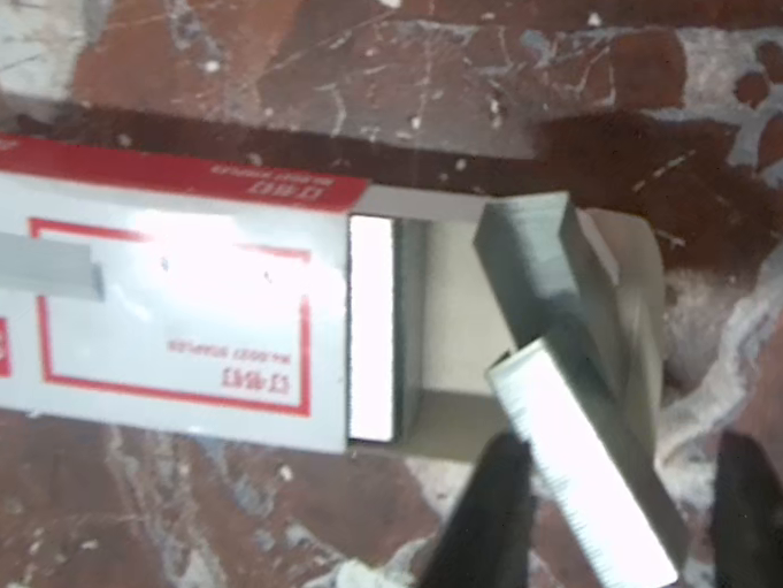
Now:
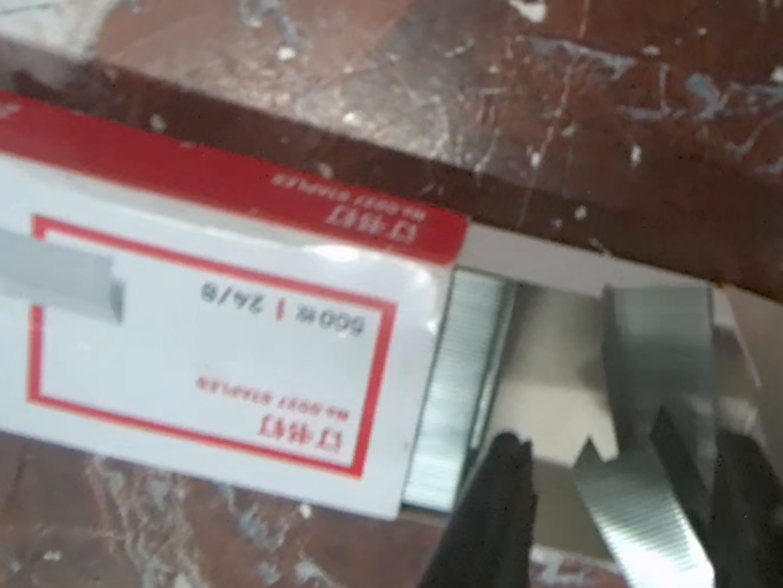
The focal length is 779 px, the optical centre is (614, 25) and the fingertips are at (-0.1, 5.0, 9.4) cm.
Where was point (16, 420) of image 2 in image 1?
[37, 400]
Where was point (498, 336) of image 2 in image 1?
[399, 271]
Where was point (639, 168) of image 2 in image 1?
[500, 118]
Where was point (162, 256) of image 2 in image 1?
[127, 237]
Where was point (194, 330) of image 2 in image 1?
[160, 299]
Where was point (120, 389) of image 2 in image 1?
[111, 361]
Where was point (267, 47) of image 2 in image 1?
[197, 64]
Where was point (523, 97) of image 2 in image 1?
[397, 72]
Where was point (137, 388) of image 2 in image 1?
[124, 358]
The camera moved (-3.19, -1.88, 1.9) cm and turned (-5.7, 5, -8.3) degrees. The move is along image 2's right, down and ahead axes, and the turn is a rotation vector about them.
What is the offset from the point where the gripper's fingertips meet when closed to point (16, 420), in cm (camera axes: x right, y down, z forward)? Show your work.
In image 1: (37, 400)
Lens distortion: small
With the camera's turn undone = (37, 400) rotated by (5.7, -5, 8.3) degrees = (-96, 239)
Parallax in y = 239 - 420 = -181 px
Pixels from centre = 239 - 25 = 214 px
Depth = (focal length * move down - pixels from centre * move ahead) / parallax = (779 * (-1.88) - 214 * 1.9) / (-181) = (-1464.52 - 406.6) / (-181) = -1871.12 / (-181) = 10.3 cm
Right of the camera ~ -7.9 cm
Down from the camera ~ 4.9 cm
Offset = (right, down, depth) - fingertips = (-7.9, 4.9, 10.3) - (-0.1, 5.0, 9.4) = (-7.8, -0.1, 0.9) cm
Between the fingers? no
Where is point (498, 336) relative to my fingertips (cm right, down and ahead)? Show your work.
In image 1: (399, 271)
Lens distortion: small
With the camera's turn undone = (399, 271) rotated by (5.7, -5, 8.3) degrees = (302, 156)
Parallax in x = 302 - 498 = -196 px
Pixels from centre = 302 - 614 = -312 px
Depth = (focal length * move right - pixels from centre * move ahead) / parallax = (779 * (-3.19) - (-312) * 1.9) / (-196) = (-2485.01 - (-592.8)) / (-196) = -1892.21 / (-196) = 9.7 cm
Right of the camera ~ -1.4 cm
Down from the camera ~ 3.6 cm
Offset = (right, down, depth) - fingertips = (-1.4, 3.6, 9.7) - (-0.1, 5.0, 9.4) = (-1.3, -1.4, 0.3) cm
Between the fingers? maybe
